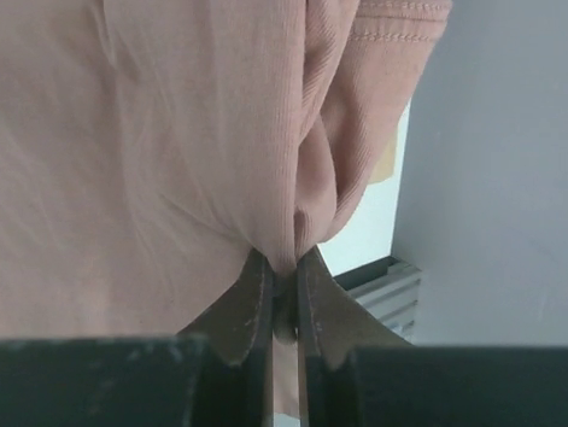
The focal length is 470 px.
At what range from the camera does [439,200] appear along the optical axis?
48.6cm

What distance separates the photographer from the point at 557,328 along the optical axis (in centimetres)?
42.3

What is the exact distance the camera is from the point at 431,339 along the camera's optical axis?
1.787 feet

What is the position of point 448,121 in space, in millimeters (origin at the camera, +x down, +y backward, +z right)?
(-90, -454, 161)

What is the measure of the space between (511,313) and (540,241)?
0.082m

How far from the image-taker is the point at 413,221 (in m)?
0.519

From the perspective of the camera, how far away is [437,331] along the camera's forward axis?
0.535 meters

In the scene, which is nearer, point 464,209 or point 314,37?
point 314,37

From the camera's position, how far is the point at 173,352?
0.034 m

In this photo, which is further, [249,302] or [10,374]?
[249,302]

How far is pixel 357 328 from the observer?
8.1 cm

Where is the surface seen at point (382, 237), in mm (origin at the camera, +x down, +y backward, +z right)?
(26, -521, 110)

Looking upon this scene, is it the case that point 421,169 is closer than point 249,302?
No

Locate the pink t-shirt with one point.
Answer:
(145,82)

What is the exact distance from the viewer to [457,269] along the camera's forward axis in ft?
1.611

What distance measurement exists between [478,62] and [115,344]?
0.449 m

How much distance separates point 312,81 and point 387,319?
18.70 inches

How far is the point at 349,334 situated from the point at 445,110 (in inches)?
16.54
